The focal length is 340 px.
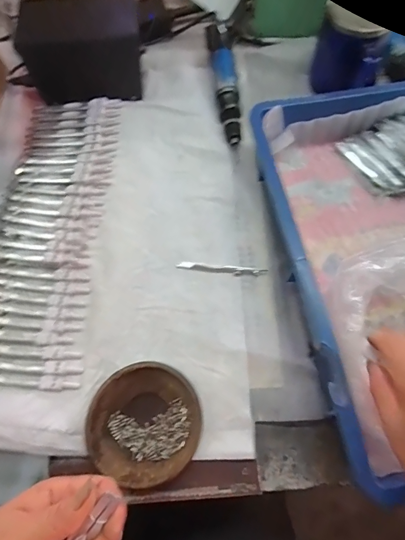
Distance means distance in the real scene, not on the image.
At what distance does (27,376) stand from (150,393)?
135 mm

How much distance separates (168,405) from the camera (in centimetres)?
35.7

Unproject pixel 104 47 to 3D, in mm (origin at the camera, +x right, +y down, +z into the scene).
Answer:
(-126, -285, 442)

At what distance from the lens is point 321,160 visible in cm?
48.0

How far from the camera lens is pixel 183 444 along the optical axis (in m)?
0.342

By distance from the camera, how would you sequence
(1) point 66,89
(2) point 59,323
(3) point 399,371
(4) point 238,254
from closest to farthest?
(3) point 399,371
(2) point 59,323
(4) point 238,254
(1) point 66,89

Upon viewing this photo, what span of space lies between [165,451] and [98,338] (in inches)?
5.37

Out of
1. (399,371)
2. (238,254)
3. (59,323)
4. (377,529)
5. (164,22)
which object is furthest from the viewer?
(377,529)

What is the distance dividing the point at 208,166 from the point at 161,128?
0.097 m

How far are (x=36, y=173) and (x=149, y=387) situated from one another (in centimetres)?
32.3

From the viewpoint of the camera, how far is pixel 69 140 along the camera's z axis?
18.94 inches

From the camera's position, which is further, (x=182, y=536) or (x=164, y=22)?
(x=164, y=22)

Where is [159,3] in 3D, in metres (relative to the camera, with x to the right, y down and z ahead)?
(-0.070, -0.436, 0.562)

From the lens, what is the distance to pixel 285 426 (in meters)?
0.356

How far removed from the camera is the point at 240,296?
0.408 m

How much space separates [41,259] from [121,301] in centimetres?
11.4

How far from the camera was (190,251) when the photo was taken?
17.15 inches

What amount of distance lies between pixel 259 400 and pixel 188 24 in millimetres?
598

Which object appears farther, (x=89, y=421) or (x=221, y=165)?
(x=221, y=165)

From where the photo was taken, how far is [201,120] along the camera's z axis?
0.503 meters

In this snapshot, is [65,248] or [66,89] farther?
[66,89]

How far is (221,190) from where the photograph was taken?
0.464m

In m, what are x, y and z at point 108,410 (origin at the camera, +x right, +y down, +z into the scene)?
(-0.096, 0.144, 0.352)
